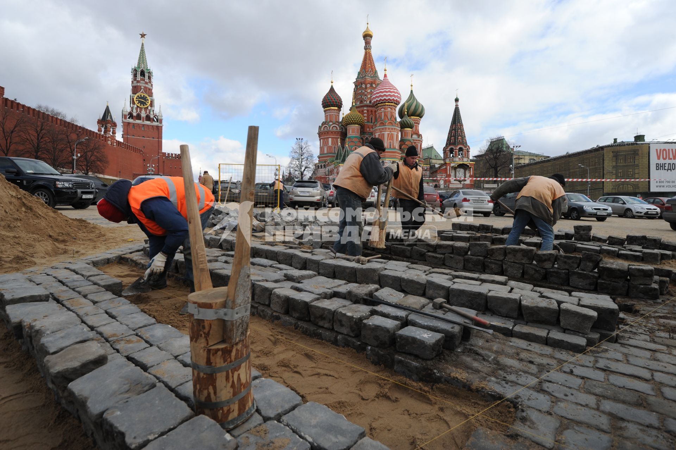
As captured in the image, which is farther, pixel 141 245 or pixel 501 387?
pixel 141 245

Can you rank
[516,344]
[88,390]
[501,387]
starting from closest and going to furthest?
[88,390] < [501,387] < [516,344]

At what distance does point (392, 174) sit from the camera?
5309mm

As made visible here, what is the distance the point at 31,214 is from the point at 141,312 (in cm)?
593

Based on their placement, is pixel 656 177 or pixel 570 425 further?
pixel 656 177

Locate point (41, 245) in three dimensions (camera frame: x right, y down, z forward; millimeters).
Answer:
(-5050, 354, 5793)

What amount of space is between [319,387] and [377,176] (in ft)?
11.0

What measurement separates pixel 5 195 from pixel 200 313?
7.64 meters

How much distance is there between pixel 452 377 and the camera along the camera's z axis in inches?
87.1

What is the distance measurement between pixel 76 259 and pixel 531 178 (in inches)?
286

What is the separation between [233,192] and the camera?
49.3 feet

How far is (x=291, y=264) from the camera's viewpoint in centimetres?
474

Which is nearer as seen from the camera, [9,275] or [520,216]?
[9,275]

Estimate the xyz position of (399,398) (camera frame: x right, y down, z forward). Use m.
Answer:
(0.39, 1.10, 2.16)

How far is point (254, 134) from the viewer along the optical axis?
1485 mm

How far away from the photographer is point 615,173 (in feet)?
147

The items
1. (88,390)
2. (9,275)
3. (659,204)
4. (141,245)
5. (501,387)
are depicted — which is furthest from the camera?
(659,204)

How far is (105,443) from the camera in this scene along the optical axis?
1.51m

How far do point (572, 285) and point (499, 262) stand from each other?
0.89 metres

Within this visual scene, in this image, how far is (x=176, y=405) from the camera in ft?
5.16

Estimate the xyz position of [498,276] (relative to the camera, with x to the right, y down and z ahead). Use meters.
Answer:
(1.89, 0.60, 4.00)

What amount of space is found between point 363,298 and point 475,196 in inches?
542

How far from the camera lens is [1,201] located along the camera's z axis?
6.23 metres
